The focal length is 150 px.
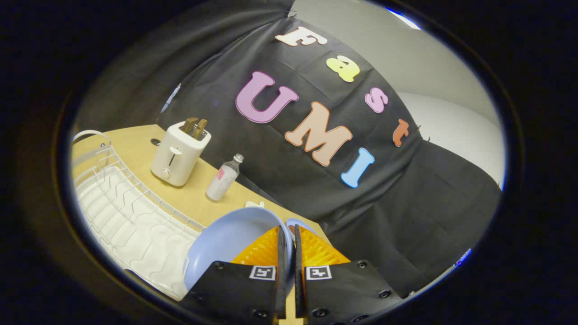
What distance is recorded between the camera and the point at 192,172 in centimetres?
47.8

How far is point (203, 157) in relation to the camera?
28.50 inches

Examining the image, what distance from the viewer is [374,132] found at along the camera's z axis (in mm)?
907

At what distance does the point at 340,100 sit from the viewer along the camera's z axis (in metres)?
0.79

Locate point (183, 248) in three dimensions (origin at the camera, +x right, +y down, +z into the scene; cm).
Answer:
(-21.3, 18.5, 18.8)

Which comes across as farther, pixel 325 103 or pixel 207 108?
pixel 325 103

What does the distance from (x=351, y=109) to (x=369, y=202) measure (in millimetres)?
804

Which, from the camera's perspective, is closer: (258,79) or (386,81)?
(258,79)

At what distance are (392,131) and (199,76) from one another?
56.36 inches

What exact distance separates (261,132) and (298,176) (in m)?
0.36

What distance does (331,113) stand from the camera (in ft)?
2.64

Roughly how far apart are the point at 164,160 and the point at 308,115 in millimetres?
731

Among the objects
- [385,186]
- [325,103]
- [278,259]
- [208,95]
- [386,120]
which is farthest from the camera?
[385,186]

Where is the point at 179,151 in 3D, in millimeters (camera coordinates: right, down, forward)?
(-293, -49, 304)

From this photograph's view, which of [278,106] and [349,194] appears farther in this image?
[349,194]

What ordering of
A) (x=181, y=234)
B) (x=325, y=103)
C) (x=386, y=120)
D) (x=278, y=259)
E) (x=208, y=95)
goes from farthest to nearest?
(x=386, y=120) → (x=325, y=103) → (x=208, y=95) → (x=181, y=234) → (x=278, y=259)

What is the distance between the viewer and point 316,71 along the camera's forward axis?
0.71 meters

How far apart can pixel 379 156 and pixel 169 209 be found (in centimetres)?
119.2

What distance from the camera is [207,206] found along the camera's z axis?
397 millimetres

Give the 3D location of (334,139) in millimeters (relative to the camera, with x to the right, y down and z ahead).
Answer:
(263, -197, 849)

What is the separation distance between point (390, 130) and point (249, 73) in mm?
1099

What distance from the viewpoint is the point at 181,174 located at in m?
0.34

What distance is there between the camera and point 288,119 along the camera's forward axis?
2.506 ft
